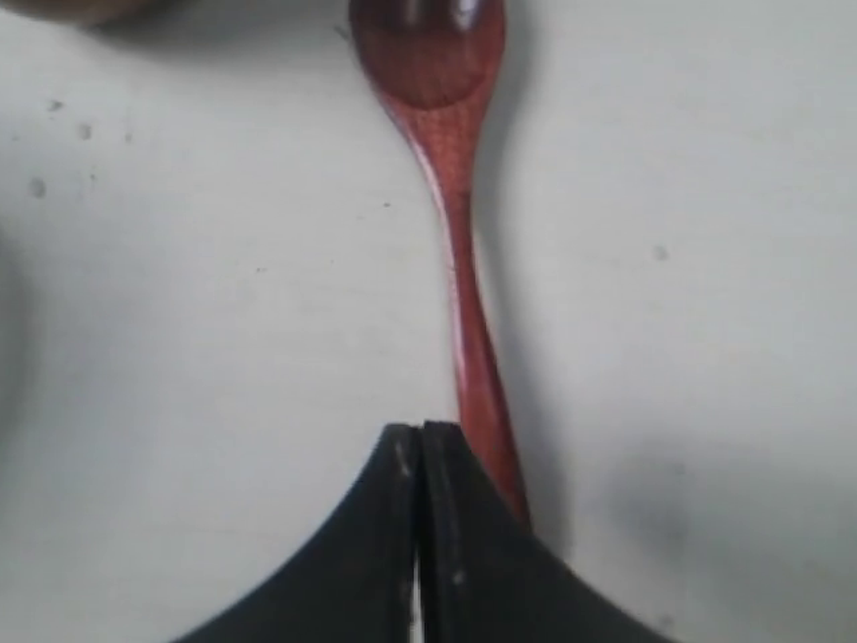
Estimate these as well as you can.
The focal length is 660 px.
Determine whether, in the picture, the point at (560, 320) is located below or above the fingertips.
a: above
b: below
a
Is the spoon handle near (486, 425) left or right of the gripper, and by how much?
right: 1.6 centimeters
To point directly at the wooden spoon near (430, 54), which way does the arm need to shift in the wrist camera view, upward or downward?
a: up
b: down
a
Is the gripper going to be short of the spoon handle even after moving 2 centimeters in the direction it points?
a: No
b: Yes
b
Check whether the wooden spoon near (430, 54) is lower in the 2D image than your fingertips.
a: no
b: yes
a
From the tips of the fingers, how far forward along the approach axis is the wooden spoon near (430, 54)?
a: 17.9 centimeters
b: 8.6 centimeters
b
